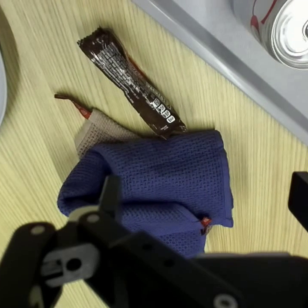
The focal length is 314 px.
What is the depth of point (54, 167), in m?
0.40
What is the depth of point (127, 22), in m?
0.29
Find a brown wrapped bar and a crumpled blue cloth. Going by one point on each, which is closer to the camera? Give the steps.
Brown wrapped bar: pixel (136, 85), depth ~ 29.6 cm
Crumpled blue cloth: pixel (165, 171), depth ~ 33.7 cm
Comparison: 29.6 < 33.7
Closer to the camera: brown wrapped bar
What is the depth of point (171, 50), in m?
0.31
